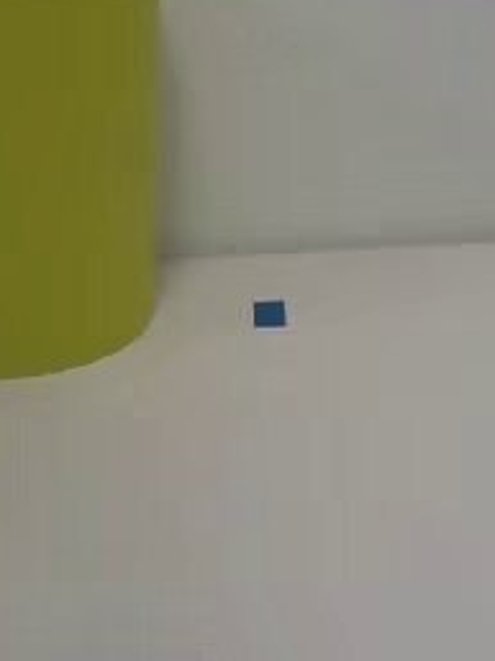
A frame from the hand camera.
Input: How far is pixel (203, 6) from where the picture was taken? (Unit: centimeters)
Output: 63.7
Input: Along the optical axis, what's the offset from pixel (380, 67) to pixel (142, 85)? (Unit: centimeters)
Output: -12.3
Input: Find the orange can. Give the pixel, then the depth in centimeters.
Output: not in view
